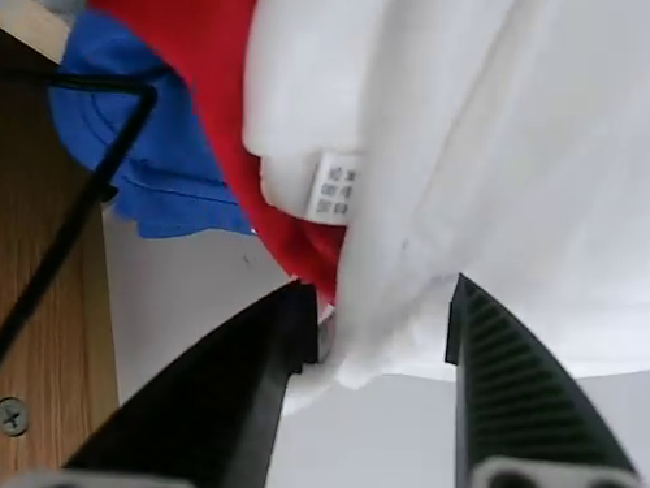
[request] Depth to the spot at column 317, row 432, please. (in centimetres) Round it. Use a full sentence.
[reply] The spot at column 317, row 432 sits 44 cm from the camera.
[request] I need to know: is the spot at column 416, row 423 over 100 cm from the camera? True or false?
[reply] False.
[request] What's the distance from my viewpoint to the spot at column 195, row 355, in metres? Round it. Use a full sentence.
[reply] The spot at column 195, row 355 is at a depth of 0.11 m.
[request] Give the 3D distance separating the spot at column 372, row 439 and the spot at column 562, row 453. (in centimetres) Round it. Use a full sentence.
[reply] A string stretched from the spot at column 372, row 439 to the spot at column 562, row 453 would measure 37 cm.
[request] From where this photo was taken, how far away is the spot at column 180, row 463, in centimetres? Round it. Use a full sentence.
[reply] The spot at column 180, row 463 has a depth from the camera of 9 cm.
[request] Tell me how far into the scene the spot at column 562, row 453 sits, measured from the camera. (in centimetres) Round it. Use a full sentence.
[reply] The spot at column 562, row 453 lies at roughly 8 cm from the camera.
